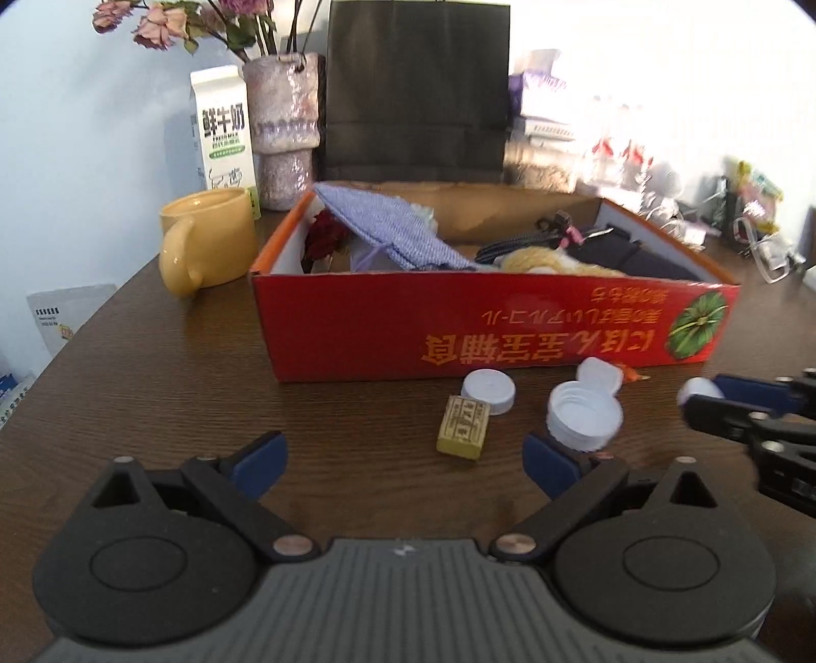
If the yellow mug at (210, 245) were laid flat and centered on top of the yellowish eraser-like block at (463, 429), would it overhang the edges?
yes
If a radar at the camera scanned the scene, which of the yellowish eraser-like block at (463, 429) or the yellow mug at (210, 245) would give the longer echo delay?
the yellow mug
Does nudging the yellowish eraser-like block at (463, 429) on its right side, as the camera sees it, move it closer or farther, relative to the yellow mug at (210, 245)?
closer
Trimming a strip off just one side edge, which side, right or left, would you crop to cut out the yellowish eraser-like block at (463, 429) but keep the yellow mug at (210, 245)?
right
